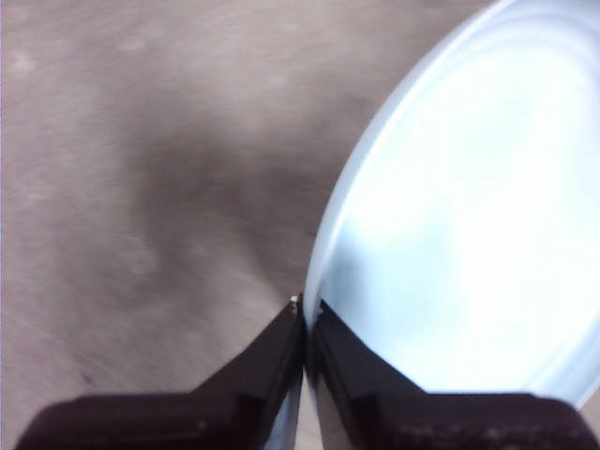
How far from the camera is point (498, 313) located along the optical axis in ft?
0.60

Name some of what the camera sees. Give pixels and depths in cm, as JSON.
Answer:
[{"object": "plate", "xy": [469, 215], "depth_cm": 16.8}]

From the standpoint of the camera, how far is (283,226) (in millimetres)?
255

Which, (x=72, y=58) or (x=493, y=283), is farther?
(x=72, y=58)

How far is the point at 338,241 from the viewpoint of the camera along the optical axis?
5.41 inches

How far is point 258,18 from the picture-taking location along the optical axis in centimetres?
29.3

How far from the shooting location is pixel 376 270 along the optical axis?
0.494 ft

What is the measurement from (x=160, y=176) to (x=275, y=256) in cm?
8.5

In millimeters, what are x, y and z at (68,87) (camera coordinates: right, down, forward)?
(-150, -87, 269)

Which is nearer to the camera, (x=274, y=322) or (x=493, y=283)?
(x=274, y=322)

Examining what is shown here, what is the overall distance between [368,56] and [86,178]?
0.649ft

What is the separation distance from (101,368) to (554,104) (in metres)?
0.25

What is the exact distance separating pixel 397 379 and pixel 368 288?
0.221 ft

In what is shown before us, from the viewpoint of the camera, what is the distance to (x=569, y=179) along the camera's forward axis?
0.597 feet

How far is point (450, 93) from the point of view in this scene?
14.2 cm

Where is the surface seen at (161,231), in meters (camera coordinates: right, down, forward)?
(-0.085, 0.003, 0.250)

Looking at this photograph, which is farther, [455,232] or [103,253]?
[103,253]

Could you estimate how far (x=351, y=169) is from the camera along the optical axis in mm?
119
